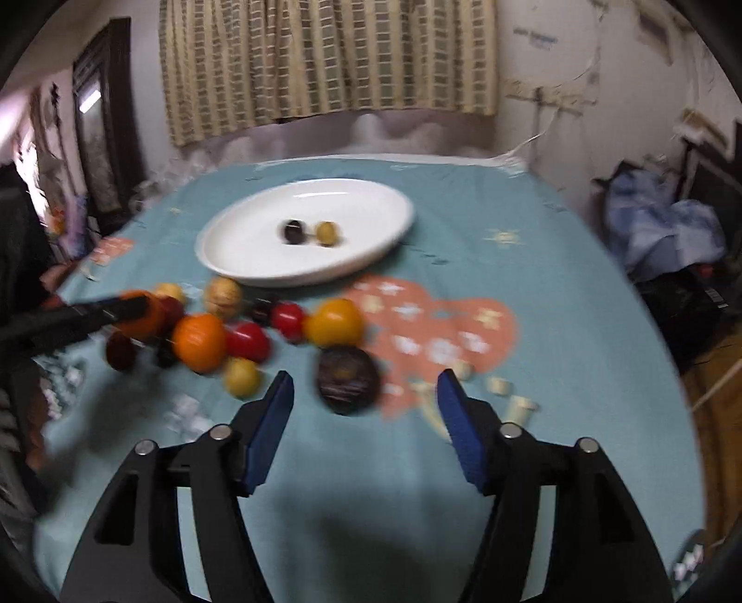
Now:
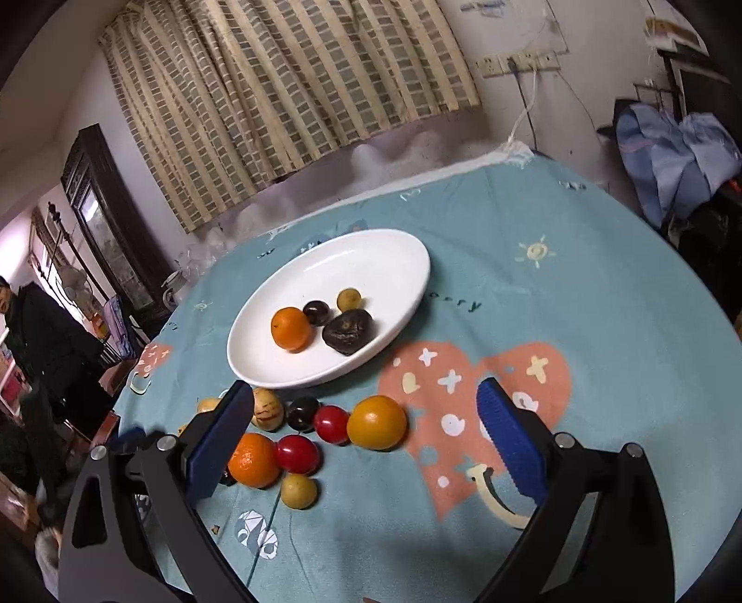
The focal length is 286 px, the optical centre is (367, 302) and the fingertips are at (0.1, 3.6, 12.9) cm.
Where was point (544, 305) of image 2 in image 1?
[504, 276]
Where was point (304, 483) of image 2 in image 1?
[249, 372]
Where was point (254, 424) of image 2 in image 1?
[212, 309]
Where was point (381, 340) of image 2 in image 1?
[351, 266]
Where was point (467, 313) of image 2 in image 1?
[434, 265]
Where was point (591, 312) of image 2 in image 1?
[543, 293]
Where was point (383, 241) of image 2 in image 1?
[373, 191]
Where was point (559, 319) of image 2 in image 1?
[515, 289]
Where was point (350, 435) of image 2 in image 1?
[306, 335]
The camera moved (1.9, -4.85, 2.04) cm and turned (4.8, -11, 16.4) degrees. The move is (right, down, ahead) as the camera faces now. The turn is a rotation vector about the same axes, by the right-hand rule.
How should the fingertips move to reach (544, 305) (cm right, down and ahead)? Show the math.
Match in image 1: (504, 276)
Lens distortion: too large to triangulate
Depth ≈ 19.9 cm
Right of the camera ≈ 14.3 cm
Down from the camera ≈ 0.2 cm
From the fingertips = (right, down, depth) - fingertips = (14.3, 0.2, 19.9) - (0.1, 3.6, 12.9) = (14.2, -3.4, 7.0) cm
Would closing now pinch that exact spot? no
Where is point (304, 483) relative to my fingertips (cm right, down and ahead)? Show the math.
Match in image 1: (249, 372)
Lens distortion: too large to triangulate
Depth ≈ 16.1 cm
Right of the camera ≈ -4.2 cm
Down from the camera ≈ 12.2 cm
From the fingertips = (right, down, depth) - fingertips = (-4.2, 12.2, 16.1) - (0.1, 3.6, 12.9) = (-4.3, 8.6, 3.2) cm
Would closing now pinch that exact spot? no
